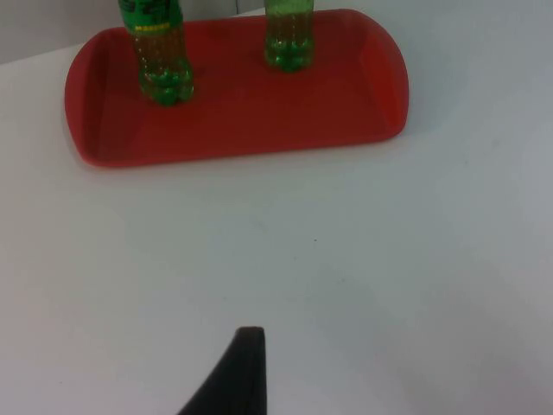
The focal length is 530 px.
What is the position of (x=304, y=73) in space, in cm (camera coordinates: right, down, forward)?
(3.0, -17.4, 64.7)

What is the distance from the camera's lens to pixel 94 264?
1.554 ft

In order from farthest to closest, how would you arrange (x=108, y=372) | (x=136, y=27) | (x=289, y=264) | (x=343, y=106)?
(x=343, y=106) → (x=136, y=27) → (x=289, y=264) → (x=108, y=372)

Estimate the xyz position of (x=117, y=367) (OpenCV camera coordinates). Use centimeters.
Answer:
(-12.5, 11.6, 41.2)

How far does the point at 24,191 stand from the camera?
53.0cm

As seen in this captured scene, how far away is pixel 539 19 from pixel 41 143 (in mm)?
661

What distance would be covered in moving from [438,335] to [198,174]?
0.28 meters

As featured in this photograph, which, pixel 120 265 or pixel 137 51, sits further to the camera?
pixel 137 51

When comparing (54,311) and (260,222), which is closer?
(54,311)

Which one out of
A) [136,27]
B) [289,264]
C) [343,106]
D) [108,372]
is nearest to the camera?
[108,372]

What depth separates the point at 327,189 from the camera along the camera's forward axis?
0.53 metres

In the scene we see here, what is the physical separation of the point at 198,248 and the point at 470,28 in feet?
1.62

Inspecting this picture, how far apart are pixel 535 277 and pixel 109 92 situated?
0.49 metres

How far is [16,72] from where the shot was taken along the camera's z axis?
66.0cm

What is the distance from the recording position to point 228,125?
587 mm

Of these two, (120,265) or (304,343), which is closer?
(304,343)

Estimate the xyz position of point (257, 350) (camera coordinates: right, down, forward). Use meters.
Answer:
(-0.004, 0.026, 0.103)

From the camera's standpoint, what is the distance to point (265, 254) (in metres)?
0.48

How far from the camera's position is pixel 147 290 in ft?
1.50

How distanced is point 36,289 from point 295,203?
0.797ft

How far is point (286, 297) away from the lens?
1.477 ft

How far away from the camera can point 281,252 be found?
0.48 meters

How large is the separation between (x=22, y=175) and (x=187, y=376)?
28.9cm
